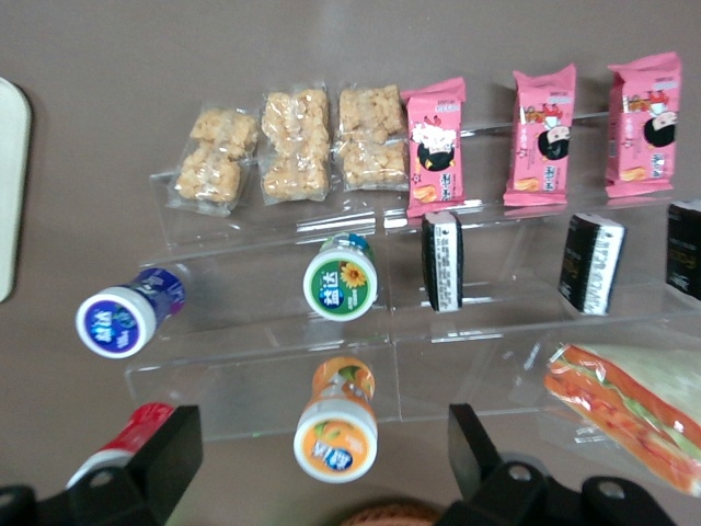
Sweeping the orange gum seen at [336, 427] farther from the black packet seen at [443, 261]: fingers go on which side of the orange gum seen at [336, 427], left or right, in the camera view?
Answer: Right
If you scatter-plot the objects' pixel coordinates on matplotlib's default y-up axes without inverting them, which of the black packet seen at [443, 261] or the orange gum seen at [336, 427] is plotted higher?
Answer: The orange gum
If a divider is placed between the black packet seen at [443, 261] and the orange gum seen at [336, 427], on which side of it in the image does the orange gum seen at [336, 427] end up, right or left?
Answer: Left
